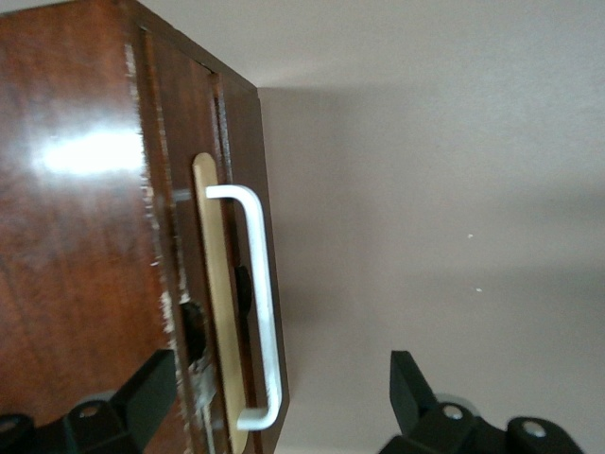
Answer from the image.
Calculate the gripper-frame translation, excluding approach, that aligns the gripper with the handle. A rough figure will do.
Go 25 mm to the left and 71 mm down.
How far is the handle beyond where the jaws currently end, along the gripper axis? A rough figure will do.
I'd say 76 mm.
